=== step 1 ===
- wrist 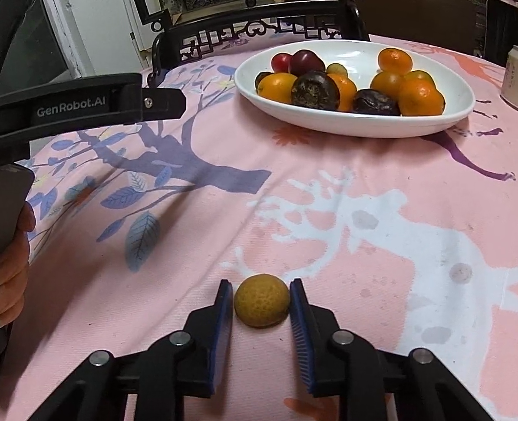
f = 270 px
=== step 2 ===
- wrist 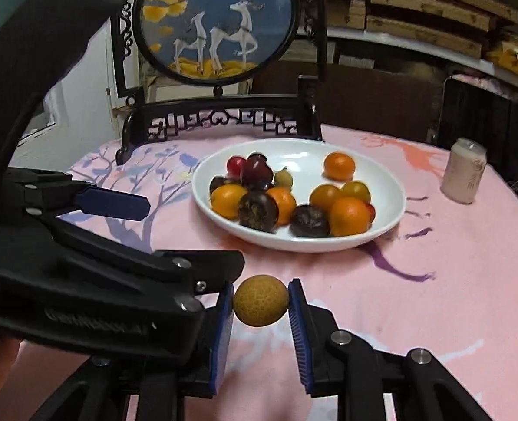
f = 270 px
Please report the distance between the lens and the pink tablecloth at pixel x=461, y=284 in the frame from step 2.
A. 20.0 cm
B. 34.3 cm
A
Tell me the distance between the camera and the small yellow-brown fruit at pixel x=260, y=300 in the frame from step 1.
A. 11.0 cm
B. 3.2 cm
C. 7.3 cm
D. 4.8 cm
A
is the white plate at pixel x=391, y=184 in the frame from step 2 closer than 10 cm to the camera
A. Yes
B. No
B
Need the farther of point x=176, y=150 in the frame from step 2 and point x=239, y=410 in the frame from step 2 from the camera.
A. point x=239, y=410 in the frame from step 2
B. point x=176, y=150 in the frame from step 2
B
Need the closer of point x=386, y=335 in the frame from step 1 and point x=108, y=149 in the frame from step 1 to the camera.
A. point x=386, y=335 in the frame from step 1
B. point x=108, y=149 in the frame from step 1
A
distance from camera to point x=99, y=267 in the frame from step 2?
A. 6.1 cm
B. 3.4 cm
A
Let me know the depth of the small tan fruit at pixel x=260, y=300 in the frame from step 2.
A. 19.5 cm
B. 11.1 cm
B
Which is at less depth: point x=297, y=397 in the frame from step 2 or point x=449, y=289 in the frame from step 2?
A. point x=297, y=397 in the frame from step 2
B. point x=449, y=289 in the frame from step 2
A
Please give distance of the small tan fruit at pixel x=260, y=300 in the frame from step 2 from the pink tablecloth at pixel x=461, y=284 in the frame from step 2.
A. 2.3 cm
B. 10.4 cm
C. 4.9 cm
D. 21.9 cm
D
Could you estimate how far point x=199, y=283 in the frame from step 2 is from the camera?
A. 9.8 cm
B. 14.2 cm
A
